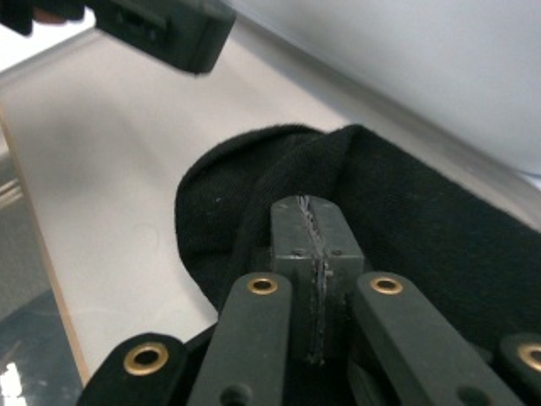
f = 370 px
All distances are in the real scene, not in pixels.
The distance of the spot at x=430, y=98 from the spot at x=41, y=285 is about 7.1 inches.
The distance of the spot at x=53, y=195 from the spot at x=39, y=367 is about 3.3 inches.
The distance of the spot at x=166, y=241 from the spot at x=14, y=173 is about 4.2 inches.
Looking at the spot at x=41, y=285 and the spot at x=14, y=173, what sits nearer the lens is the spot at x=41, y=285.
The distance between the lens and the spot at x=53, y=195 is 7.1 inches.
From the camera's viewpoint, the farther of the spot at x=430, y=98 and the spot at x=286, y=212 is the spot at x=430, y=98.
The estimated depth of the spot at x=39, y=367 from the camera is 5.1 inches.
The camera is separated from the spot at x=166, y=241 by 6.1 inches.
